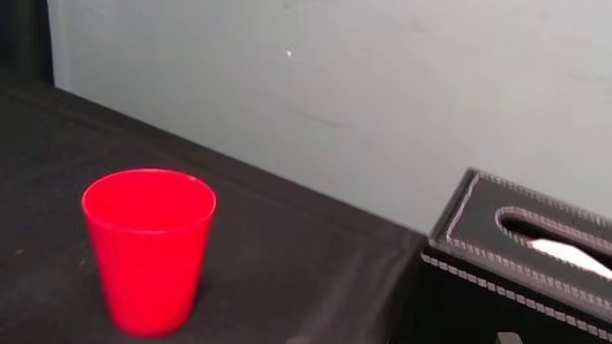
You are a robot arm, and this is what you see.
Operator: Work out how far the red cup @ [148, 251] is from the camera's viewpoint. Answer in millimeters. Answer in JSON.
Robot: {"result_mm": 221}
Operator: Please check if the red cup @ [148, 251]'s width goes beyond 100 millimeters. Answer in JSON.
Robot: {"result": false}
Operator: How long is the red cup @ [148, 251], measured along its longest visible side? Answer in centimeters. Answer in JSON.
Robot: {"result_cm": 9.5}
